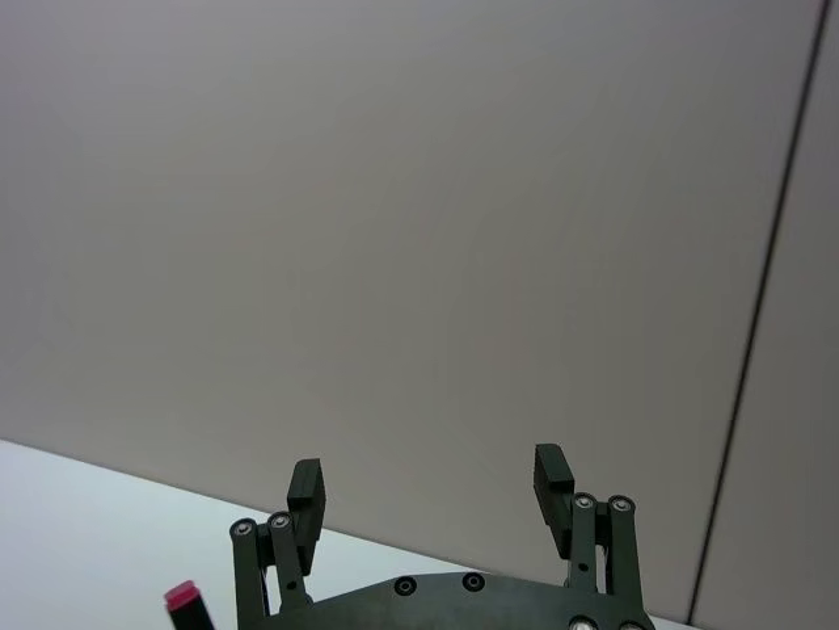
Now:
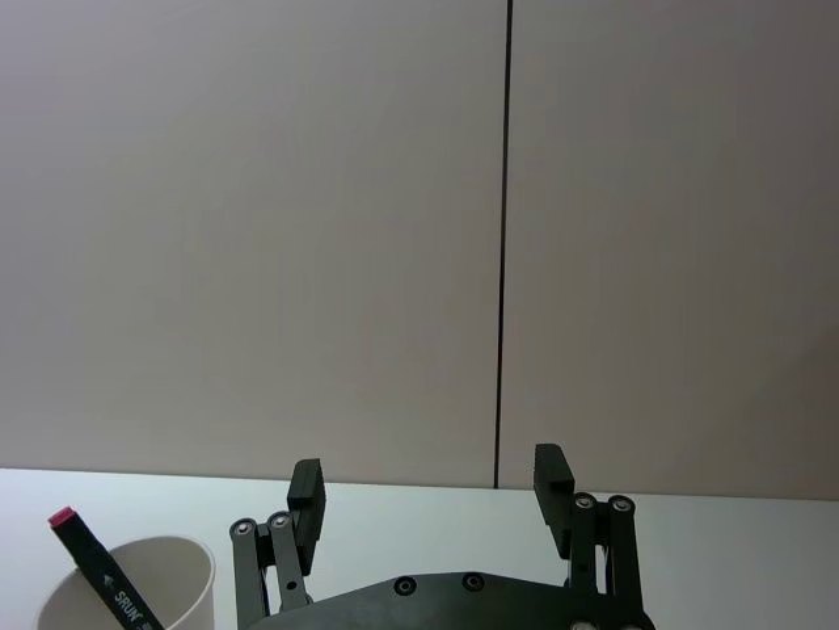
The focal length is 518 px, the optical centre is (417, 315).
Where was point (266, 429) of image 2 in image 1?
[410, 495]
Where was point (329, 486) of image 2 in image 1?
hidden
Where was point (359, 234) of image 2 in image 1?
[570, 277]
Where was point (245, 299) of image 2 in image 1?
[415, 338]
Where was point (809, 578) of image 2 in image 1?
out of view
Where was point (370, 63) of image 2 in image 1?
[621, 69]
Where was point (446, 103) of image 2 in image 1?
[718, 122]
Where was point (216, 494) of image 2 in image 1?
[343, 562]
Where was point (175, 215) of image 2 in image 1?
[352, 232]
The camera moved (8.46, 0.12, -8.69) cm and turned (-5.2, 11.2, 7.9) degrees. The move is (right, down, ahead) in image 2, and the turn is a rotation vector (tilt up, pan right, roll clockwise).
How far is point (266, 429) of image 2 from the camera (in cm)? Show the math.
Match in image 1: (410, 495)
Lens distortion: small
Corrected for the turn = (410, 495) rotated by (5.2, -11.2, -7.9) degrees = (331, 453)
Disparity in x = 331 - 266 = 65 px
Pixels from centre = 331 - 417 = -86 px
Depth = (focal length * move right - pixels from centre * move ahead) / disparity = (518 * 8.46 - (-86) * (-8.69)) / 65 = (4382.28 - 747.34) / 65 = 3634.94 / 65 = 55.9 cm
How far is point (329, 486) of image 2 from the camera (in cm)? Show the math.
Match in image 1: hidden, so can't triangulate
Estimated depth ~ 55.0 cm
